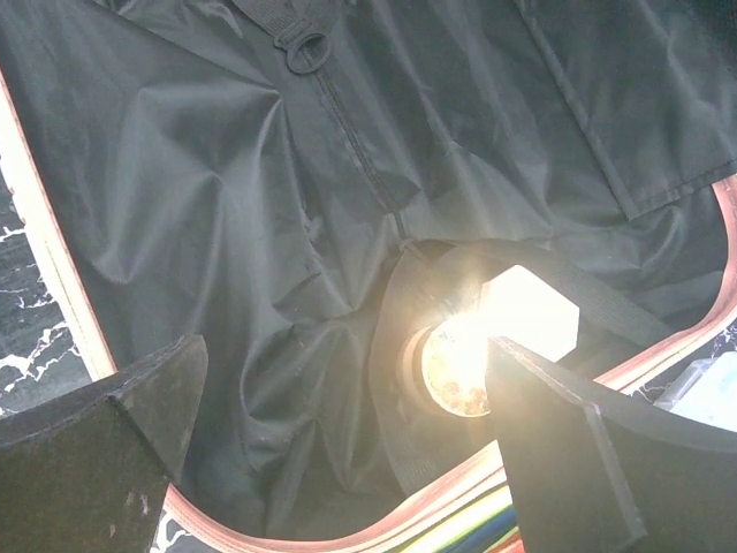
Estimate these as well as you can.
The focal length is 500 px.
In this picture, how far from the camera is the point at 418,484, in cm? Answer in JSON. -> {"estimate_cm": 24.0}
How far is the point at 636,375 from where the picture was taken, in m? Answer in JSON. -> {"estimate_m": 0.267}
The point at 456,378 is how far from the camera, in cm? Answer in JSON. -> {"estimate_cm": 27.3}
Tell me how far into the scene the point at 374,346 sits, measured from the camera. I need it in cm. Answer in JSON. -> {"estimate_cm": 29.9}
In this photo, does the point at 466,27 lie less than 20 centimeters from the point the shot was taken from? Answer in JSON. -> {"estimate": false}
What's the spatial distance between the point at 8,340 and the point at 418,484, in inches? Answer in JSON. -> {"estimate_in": 9.9}
